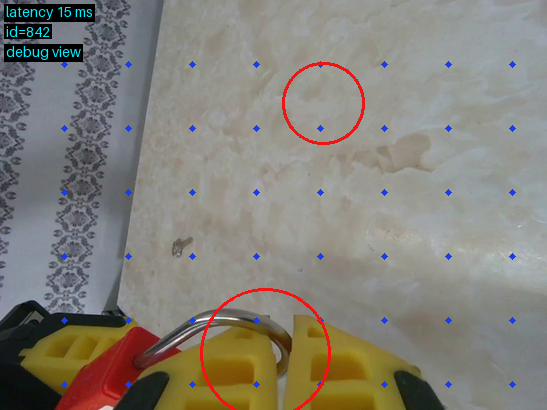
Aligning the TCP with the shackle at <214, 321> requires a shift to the left.
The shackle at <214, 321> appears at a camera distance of eight centimetres.
